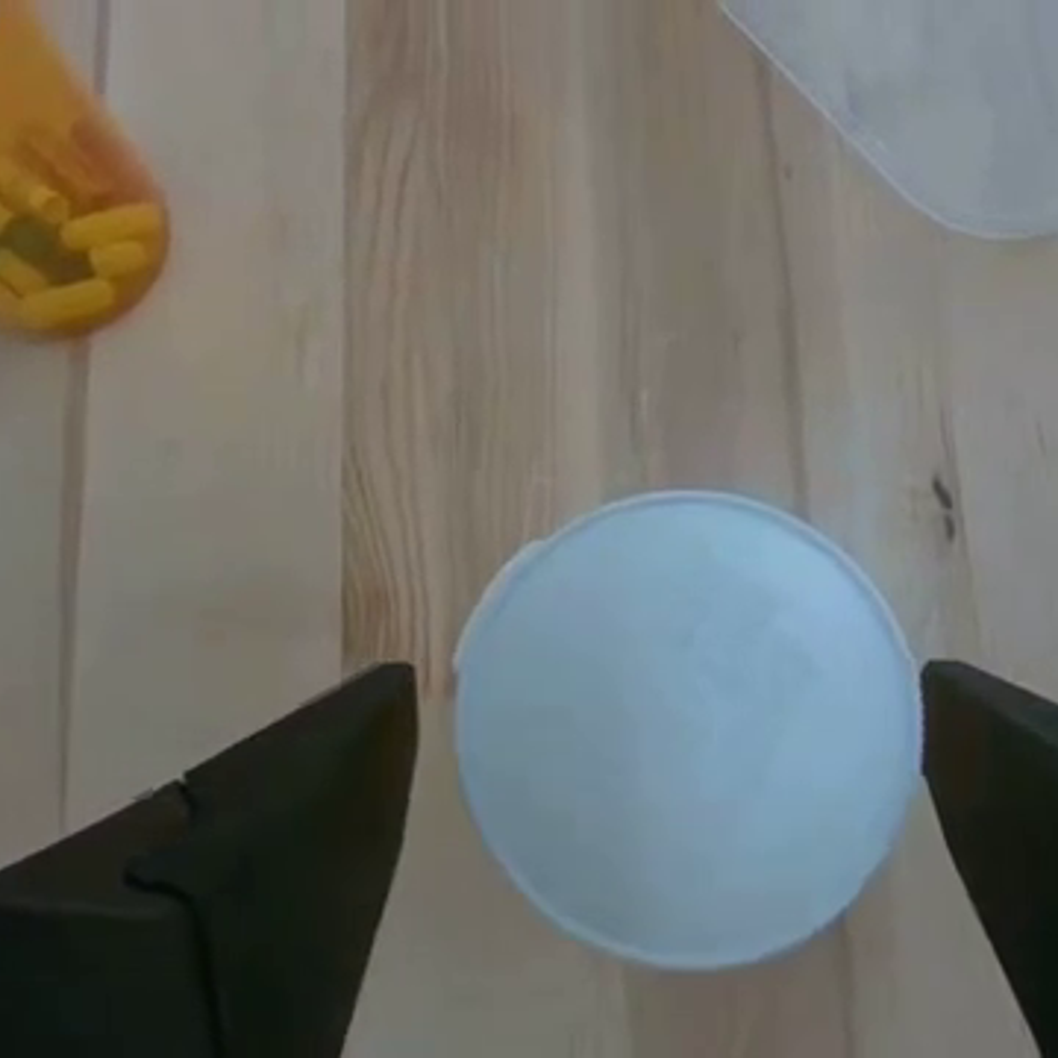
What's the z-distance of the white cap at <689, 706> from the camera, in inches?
3.5 inches

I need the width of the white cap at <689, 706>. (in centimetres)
4.4 centimetres

